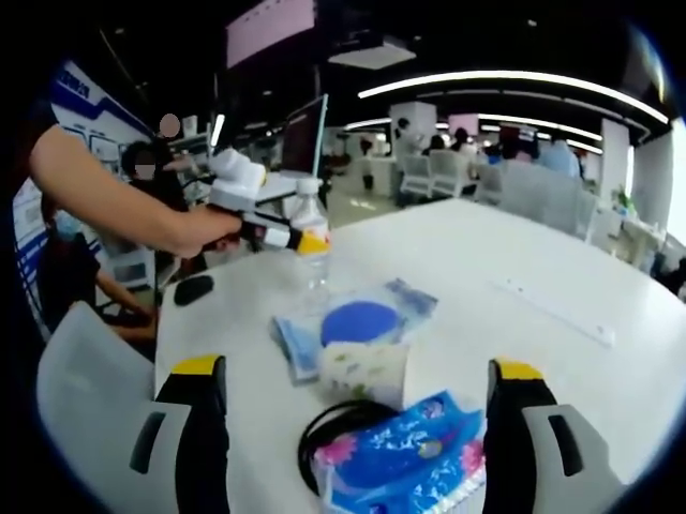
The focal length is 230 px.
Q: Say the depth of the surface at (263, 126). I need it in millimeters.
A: About 4156 millimeters from the camera.
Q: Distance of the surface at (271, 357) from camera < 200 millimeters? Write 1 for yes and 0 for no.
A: 0
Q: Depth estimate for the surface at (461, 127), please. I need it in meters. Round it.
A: The camera is 2.14 meters from the surface at (461, 127).
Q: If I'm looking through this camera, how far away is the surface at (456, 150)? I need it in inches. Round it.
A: The depth is 88 inches.
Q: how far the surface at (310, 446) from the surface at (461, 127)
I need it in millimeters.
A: Somewhere around 2951 millimeters.
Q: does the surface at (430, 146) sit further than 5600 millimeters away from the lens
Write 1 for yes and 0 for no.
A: 0
